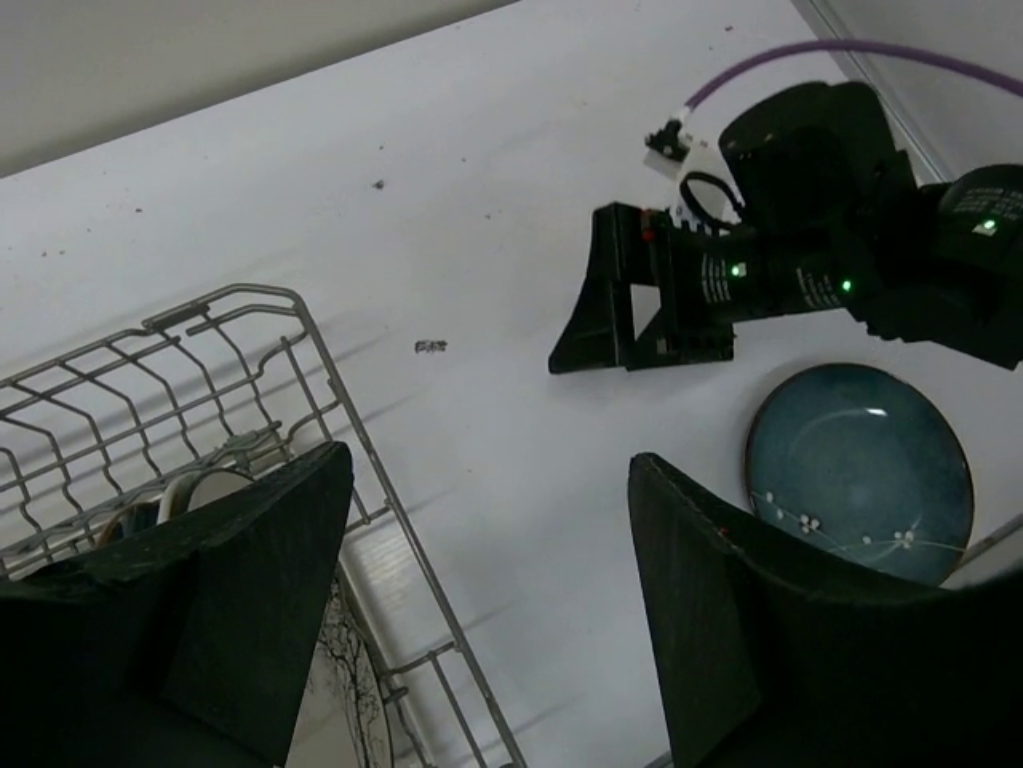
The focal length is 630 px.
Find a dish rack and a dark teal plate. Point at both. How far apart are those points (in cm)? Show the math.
Dish rack: at (226, 380), depth ~ 53.5 cm
Dark teal plate: at (857, 468), depth ~ 56.4 cm
Gap in the image plane ~ 56.3 cm
Depth gap = 56.4 - 53.5 = 2.9 cm
Distance = sqrt(gap in the image plane**2 + depth gap**2) = sqrt(56.3**2 + 2.9**2) = 56.4 cm
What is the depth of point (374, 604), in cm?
50.0
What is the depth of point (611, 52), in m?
0.669
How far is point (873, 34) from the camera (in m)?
0.740
